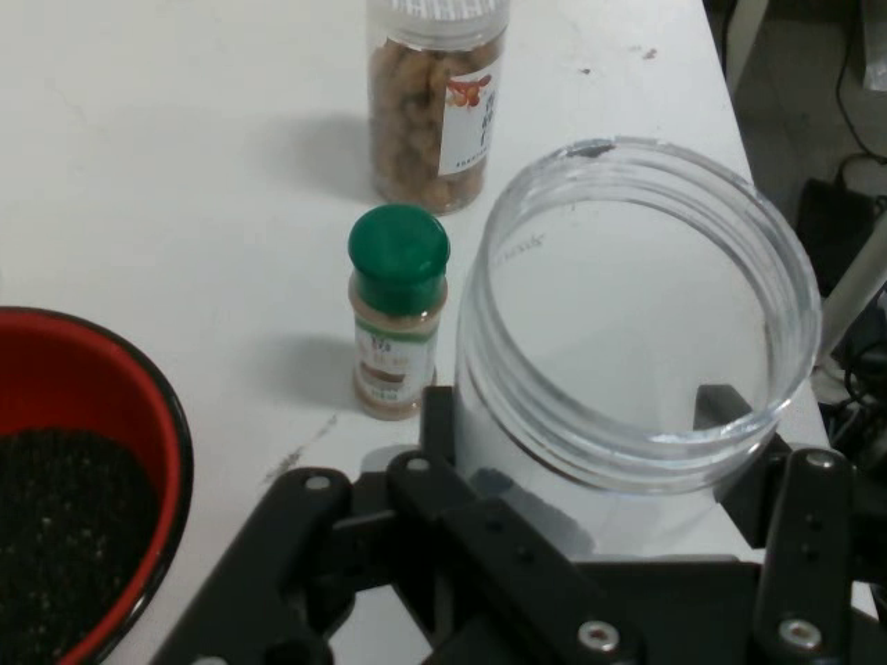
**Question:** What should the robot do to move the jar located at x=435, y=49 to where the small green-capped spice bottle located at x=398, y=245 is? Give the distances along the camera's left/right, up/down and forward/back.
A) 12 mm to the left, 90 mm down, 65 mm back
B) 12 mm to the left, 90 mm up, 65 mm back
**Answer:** A)

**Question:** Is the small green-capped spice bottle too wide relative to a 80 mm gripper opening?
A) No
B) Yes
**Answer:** A)

